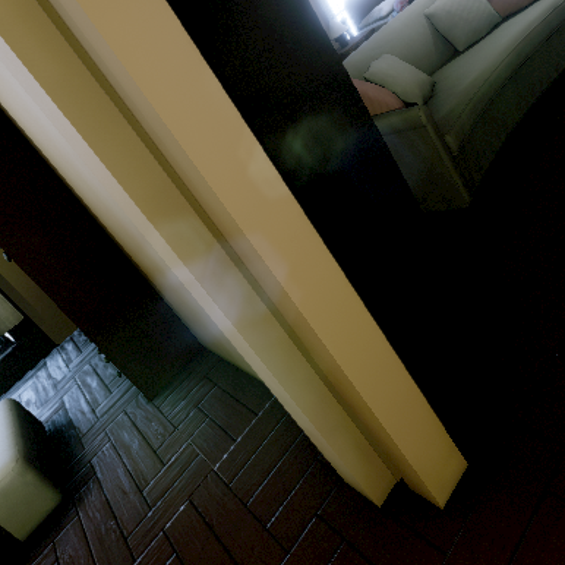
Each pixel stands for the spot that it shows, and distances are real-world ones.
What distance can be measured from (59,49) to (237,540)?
1.68 meters

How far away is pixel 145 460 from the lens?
2.44 metres

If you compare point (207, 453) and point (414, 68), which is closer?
point (207, 453)

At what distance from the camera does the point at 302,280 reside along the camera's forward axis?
3.60 ft

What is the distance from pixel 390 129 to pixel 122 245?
150 cm

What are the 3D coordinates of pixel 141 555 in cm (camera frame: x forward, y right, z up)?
(201, -56, -105)

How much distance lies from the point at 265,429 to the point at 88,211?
1.43 m

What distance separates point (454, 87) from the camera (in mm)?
2574

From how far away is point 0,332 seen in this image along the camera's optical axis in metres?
4.02

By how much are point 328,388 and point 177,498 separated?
109cm

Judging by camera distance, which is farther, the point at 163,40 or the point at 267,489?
the point at 267,489

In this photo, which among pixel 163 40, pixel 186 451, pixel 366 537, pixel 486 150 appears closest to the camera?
pixel 163 40

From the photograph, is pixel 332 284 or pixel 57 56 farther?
pixel 332 284

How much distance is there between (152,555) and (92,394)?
155 centimetres

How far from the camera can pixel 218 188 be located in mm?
945

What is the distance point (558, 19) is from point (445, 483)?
9.21 ft

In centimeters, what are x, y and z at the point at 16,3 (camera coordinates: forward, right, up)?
(83, -53, 55)

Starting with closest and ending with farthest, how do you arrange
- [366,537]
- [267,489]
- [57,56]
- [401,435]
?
[57,56] → [401,435] → [366,537] → [267,489]

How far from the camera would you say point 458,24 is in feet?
9.49

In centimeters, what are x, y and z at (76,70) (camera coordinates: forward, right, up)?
(91, -43, 45)

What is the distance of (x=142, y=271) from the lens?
2576 mm

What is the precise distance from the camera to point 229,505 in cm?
195

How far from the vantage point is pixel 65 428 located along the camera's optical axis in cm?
314
